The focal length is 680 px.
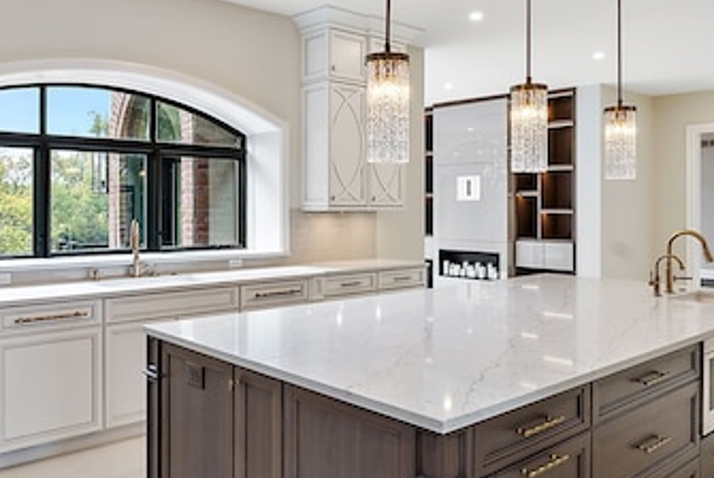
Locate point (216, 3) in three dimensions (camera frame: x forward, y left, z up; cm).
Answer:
(476, 101, 169)

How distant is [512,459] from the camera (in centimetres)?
181

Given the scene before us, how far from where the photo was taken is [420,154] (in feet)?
19.8

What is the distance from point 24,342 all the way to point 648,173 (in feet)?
25.8

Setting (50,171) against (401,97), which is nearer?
(401,97)

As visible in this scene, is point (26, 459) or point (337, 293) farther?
point (337, 293)

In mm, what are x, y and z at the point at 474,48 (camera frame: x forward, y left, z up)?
(6308, -1073, 1771)

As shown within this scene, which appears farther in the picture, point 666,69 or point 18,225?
point 666,69

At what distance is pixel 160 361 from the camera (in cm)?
258

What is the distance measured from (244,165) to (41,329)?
7.53ft

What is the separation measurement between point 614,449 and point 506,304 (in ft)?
3.64

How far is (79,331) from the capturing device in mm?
3597

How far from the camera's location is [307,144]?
17.3 feet

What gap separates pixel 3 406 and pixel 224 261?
1.87 metres

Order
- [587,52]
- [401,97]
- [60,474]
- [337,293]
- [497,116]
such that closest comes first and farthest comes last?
[401,97], [60,474], [337,293], [587,52], [497,116]

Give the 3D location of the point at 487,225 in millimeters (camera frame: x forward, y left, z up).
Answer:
(8825, -1642, 189)

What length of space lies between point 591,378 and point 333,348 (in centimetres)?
79

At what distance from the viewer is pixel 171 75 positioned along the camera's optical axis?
14.7 ft

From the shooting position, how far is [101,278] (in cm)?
424

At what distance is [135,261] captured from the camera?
434 centimetres

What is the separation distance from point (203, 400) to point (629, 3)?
4208 mm

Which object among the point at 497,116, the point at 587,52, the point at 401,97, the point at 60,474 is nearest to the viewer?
the point at 401,97

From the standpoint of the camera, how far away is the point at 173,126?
192 inches
